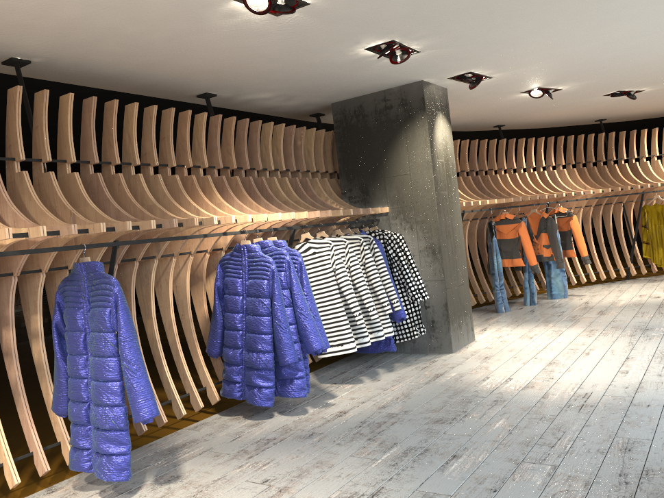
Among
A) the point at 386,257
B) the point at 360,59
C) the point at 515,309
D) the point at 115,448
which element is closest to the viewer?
the point at 115,448

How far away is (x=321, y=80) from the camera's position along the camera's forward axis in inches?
223

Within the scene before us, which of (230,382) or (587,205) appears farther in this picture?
(587,205)

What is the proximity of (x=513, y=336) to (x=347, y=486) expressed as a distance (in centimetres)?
390

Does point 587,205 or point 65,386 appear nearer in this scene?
point 65,386

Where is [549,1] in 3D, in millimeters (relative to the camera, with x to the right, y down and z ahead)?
(1512, -1722, 4184)

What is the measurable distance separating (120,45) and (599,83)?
5.69 meters

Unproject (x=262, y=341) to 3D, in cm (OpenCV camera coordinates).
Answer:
(-52, 69, 457)

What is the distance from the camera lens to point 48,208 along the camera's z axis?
409 centimetres

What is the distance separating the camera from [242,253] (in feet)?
15.3

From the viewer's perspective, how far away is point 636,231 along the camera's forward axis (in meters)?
9.93

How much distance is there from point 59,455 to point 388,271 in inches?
124

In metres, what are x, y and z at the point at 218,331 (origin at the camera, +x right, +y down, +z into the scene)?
(-0.91, 0.66, 4.86)

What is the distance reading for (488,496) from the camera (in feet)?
9.66

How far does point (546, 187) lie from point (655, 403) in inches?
249

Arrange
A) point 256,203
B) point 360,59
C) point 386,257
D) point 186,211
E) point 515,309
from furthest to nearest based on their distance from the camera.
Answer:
point 515,309 > point 386,257 > point 256,203 > point 360,59 > point 186,211

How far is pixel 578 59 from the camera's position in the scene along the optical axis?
19.6 ft

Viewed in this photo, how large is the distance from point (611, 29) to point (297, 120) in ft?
13.7

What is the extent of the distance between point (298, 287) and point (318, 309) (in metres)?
0.75

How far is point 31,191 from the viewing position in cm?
388

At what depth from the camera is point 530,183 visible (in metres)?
9.59

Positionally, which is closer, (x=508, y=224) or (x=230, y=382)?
(x=230, y=382)

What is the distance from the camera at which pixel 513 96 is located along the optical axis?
7.51 m
